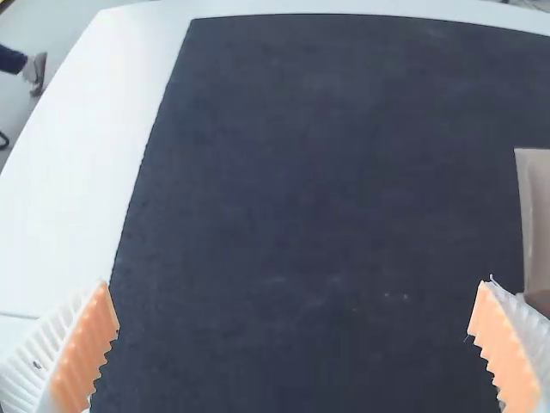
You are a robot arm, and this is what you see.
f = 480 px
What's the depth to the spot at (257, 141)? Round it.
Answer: 61cm.
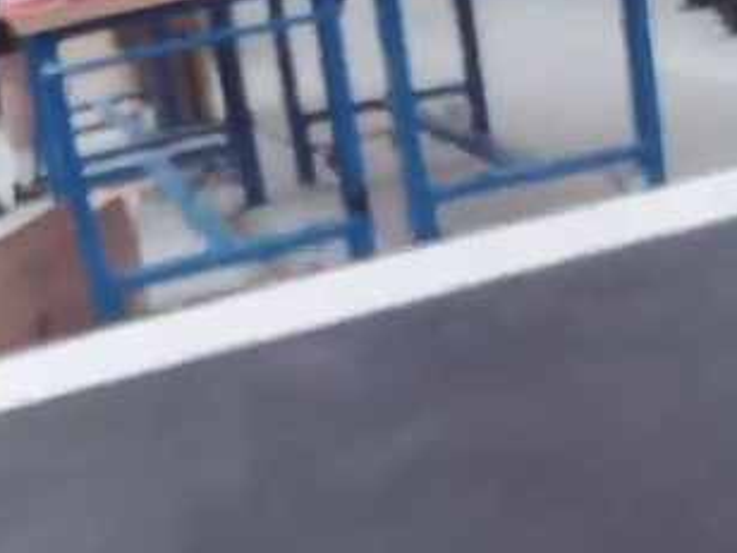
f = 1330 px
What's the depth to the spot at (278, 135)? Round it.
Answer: 519cm.
